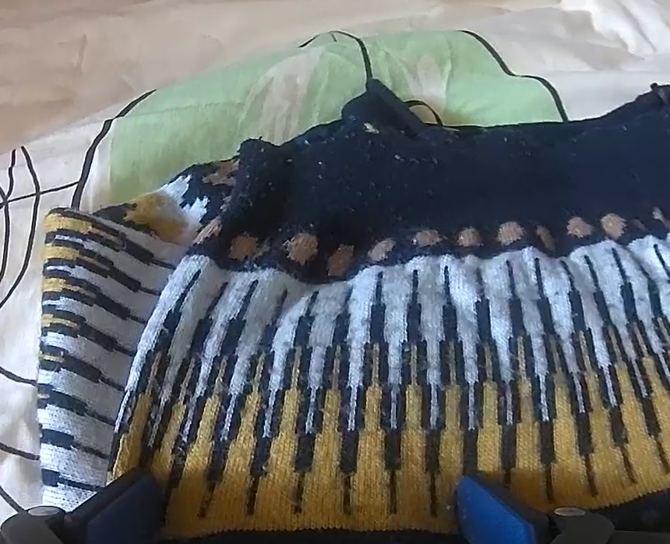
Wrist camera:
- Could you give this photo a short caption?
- Patterned knitwear on a bed
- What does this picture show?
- A knitted garment patterned in black, white, mustard yellow and brown lies on cream and green fabric with dark curved lines, with a gripper's blue-tipped fingers at the bottom edge.
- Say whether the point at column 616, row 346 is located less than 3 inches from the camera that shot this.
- Nope
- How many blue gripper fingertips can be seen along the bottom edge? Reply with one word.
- Two
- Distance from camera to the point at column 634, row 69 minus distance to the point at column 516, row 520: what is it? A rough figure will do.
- 8 inches
